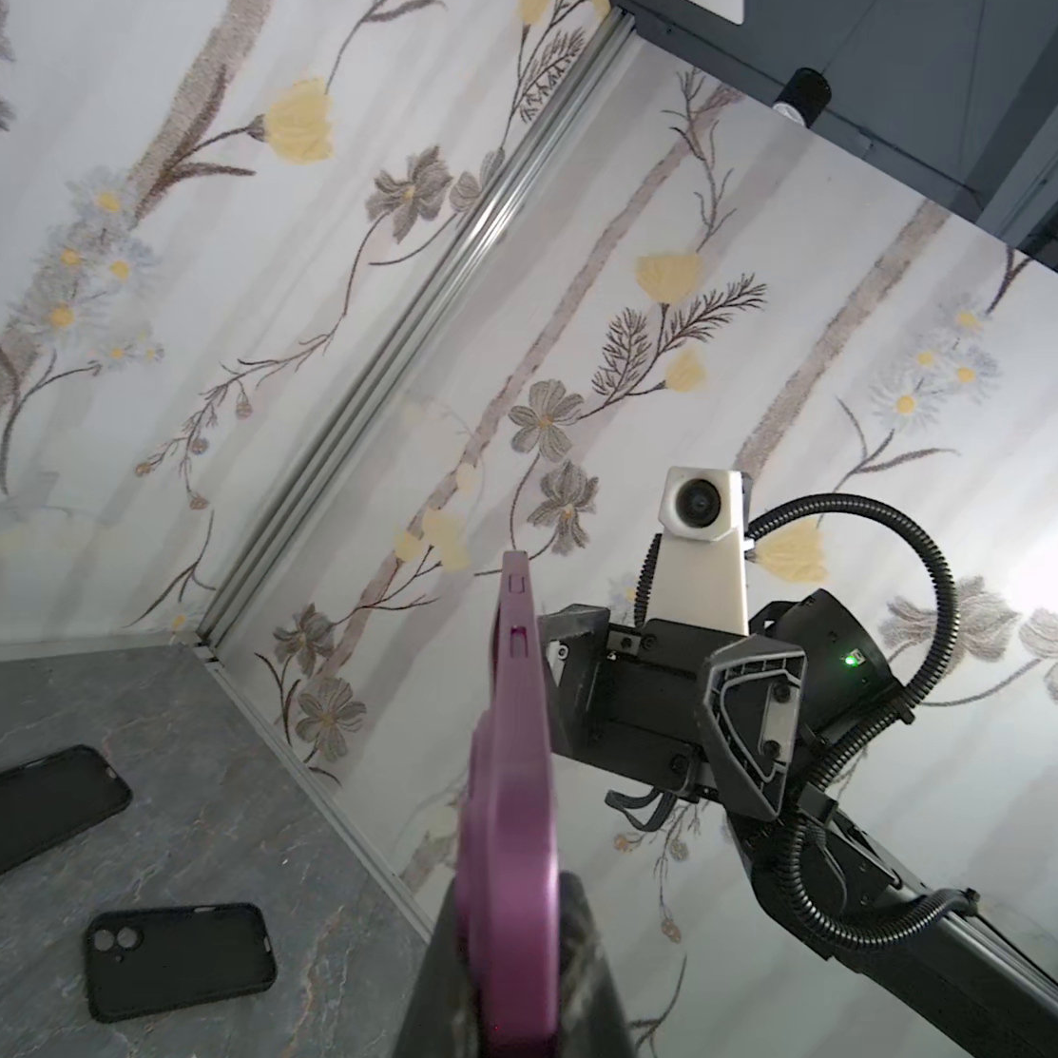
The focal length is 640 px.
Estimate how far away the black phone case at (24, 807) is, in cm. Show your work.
Physical size ≈ 7.3 cm
Endpoints: (6, 771), (45, 849)
Size in pixels = √((45 - 6)² + (849 - 771)²) = 87 px
Depth = focal length · physical size / size in pixels = 640 · 7.3 / 87 = 53.7 cm
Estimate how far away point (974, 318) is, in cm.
67.7
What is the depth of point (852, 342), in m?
0.710
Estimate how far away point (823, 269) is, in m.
0.723
